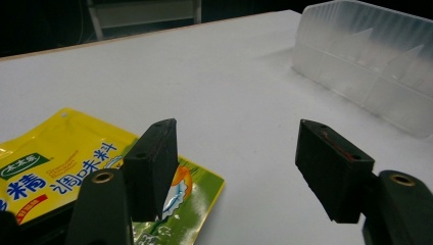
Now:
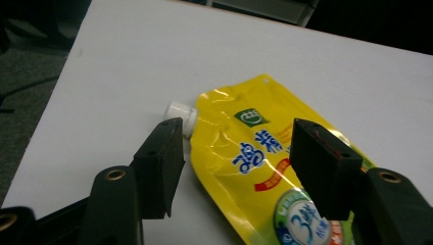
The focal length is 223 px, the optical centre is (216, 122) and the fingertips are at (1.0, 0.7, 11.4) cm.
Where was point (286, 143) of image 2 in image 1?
[60, 175]
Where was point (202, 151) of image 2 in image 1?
out of view
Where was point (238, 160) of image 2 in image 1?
out of view
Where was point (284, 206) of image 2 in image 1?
out of view
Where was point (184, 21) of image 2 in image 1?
out of view
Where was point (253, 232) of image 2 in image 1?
out of view
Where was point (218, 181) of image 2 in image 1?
out of view
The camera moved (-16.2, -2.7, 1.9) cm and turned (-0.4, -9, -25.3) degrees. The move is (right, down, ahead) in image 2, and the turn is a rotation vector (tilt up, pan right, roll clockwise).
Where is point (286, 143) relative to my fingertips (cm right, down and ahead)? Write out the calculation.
In image 1: (60, 175)
Lens distortion: small
Without the rotation = (60, 175) rotated by (0.4, 9, 25.3) degrees = (100, 111)
Disparity in x = 100 - 286 = -186 px
Pixels from centre = 100 - 216 = -116 px
Depth = (focal length * move right - pixels from centre * move ahead) / disparity = (223 * (-16.2) - (-116) * 1.9) / (-186) = (-3612.6 - (-220.4)) / (-186) = -3392.2 / (-186) = 18.2 cm
Right of the camera = (x - centre x) * depth / focal length = (286 - 216) * 18.2 / 223 = 5.7 cm
Down from the camera = (y - centre y) * depth / focal length = (143 - 122) * 18.2 / 223 = 1.7 cm
From the fingertips = (right, down, depth) - fingertips = (5.7, 1.7, 18.2) - (1.0, 0.7, 11.4) = (4.7, 1.0, 6.8) cm
Between the fingers? no
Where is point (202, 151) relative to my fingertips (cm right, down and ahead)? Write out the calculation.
In image 1: out of view, so can't triangulate
Depth ~ 15.6 cm
Right of the camera = (x - centre x) * depth / focal length = (202 - 216) * 15.6 / 223 = -1.0 cm
Down from the camera = (y - centre y) * depth / focal length = (151 - 122) * 15.6 / 223 = 2.0 cm
From the fingertips = (right, down, depth) - fingertips = (-1.0, 2.0, 15.6) - (1.0, 0.7, 11.4) = (-2.0, 1.3, 4.2) cm
Between the fingers? no
